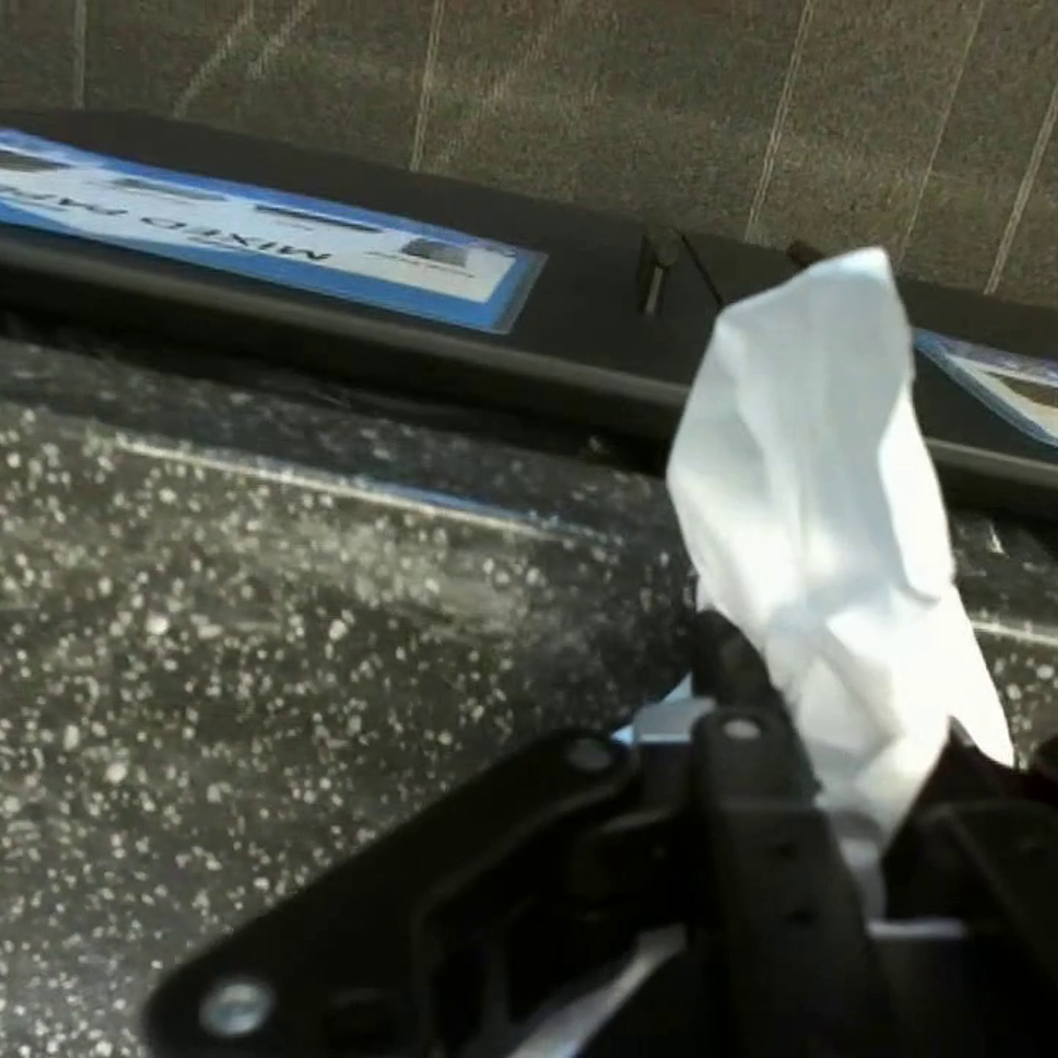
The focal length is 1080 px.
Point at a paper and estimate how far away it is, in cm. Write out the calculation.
Location: (801, 475)
Edges: (761, 294), (893, 833)
Span in pixels = √((893 − 761)² + (833 − 294)²) = 555 px
Real span ≈ 7.2 cm
Depth = focal length × real span / span in pixels = 1080 × 7.2 / 555 = 14.0 cm
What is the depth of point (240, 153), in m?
0.711
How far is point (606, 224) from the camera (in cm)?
77.5
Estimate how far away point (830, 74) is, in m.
0.933
